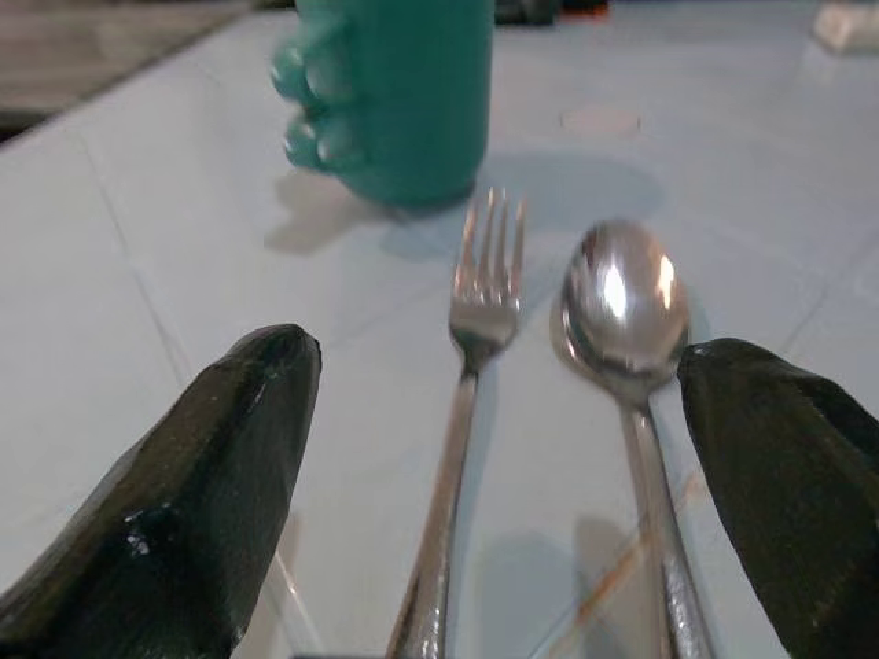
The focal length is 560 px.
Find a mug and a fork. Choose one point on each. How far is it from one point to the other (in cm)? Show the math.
Mug: at (400, 98), depth ≈ 21.1 cm
Fork: at (473, 308), depth ≈ 19.6 cm
Difference across the image ≈ 8.5 cm
Depth difference = 21.1 - 19.6 = 1.5 cm
Distance = √(difference across the image² + depth difference²) = √(8.5² + 1.5²) = 8.6 cm
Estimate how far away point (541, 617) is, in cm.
11.8
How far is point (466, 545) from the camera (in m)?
0.130
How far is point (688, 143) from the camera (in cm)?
30.0
